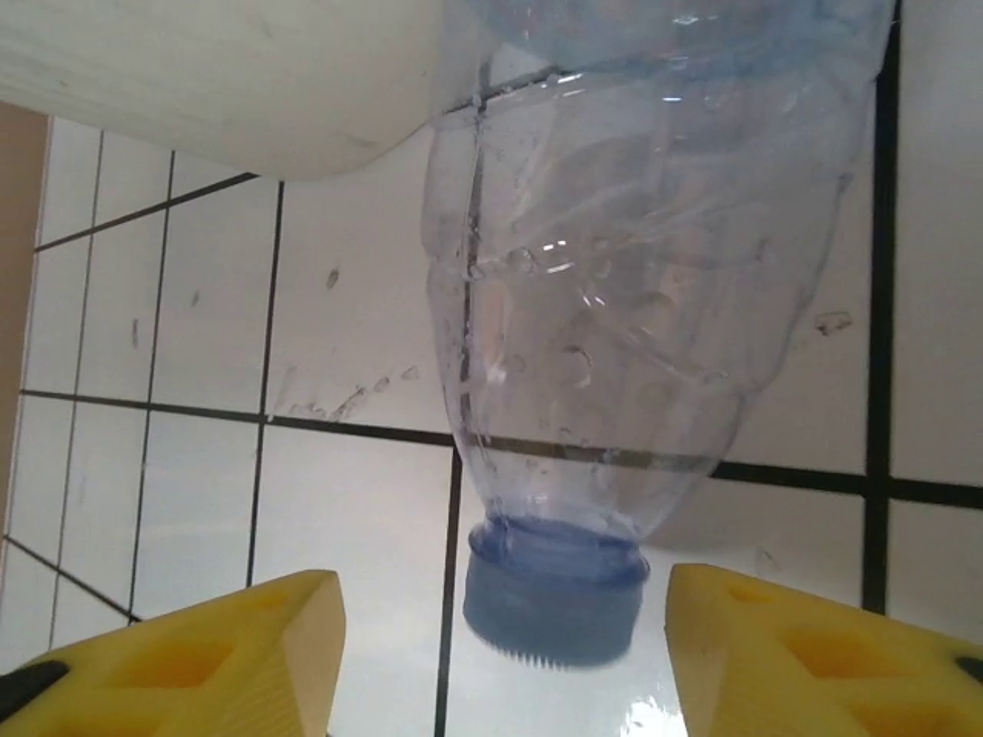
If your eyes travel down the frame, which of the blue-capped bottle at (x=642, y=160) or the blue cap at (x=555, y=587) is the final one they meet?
the blue cap
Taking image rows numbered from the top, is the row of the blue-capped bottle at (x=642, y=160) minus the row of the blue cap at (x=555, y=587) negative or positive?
negative
